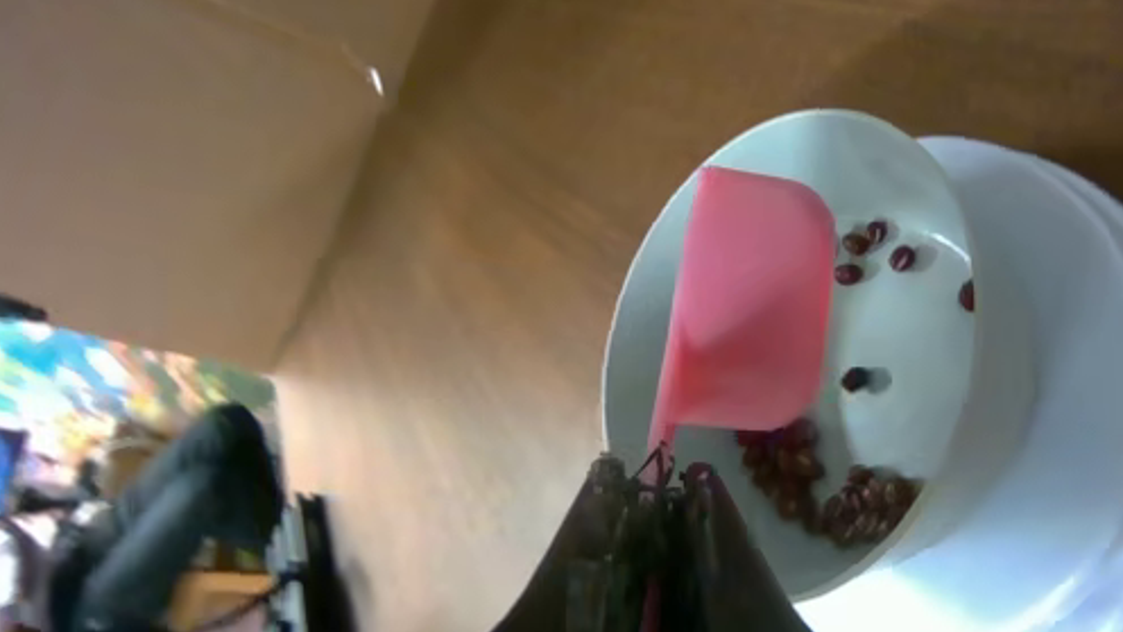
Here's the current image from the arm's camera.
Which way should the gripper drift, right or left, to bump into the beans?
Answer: right
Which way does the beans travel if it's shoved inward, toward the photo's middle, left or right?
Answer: left
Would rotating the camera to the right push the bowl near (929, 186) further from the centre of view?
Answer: no
